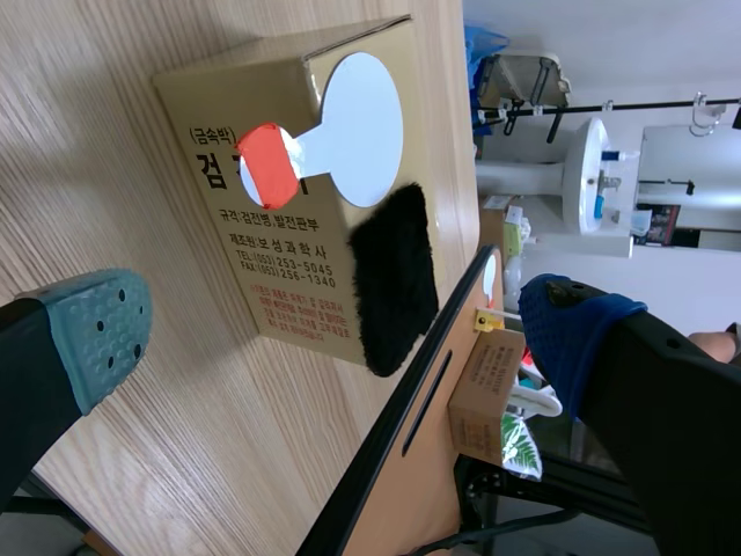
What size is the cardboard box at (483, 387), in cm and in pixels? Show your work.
Real span ~ 20.8 cm
Endpoints: (471, 455), (495, 330)
Apparent span = sqrt((495 - 471)**2 + (455 - 330)**2) = 127 px
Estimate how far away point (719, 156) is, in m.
2.149
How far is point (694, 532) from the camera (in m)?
0.065
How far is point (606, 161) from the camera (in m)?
2.254
